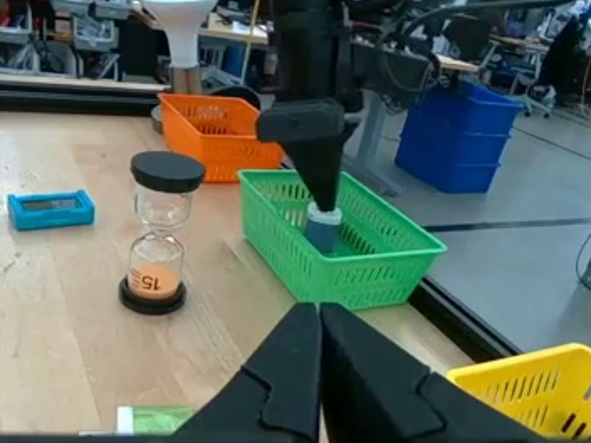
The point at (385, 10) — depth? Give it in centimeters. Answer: I'd say 37.8 cm.
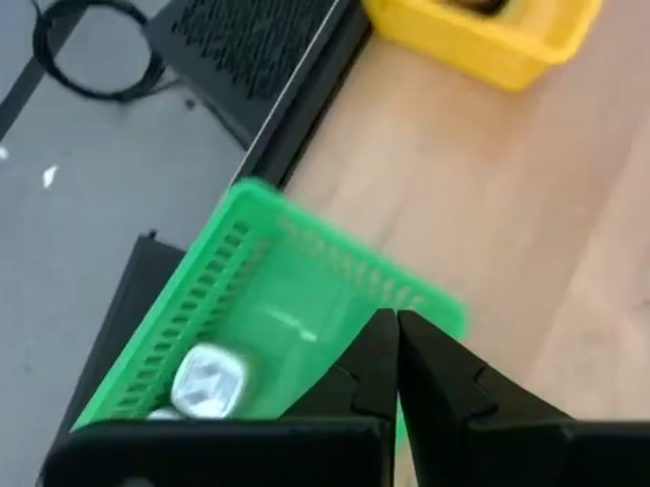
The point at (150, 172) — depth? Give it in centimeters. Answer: I'd say 121.1 cm.
